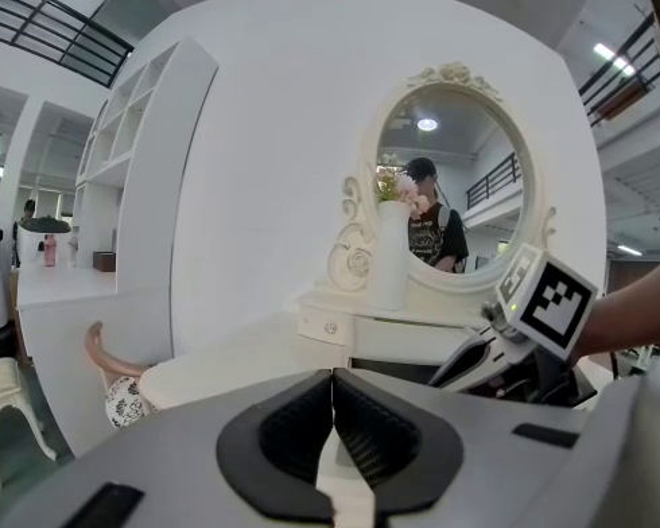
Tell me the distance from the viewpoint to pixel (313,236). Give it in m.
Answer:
0.588 metres
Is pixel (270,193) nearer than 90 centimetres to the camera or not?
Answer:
Yes
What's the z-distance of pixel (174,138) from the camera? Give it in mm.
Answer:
666 millimetres
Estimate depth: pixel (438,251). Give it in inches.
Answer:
20.2 inches
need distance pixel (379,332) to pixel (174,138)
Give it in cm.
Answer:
104.8 centimetres
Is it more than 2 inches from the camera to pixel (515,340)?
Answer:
Yes
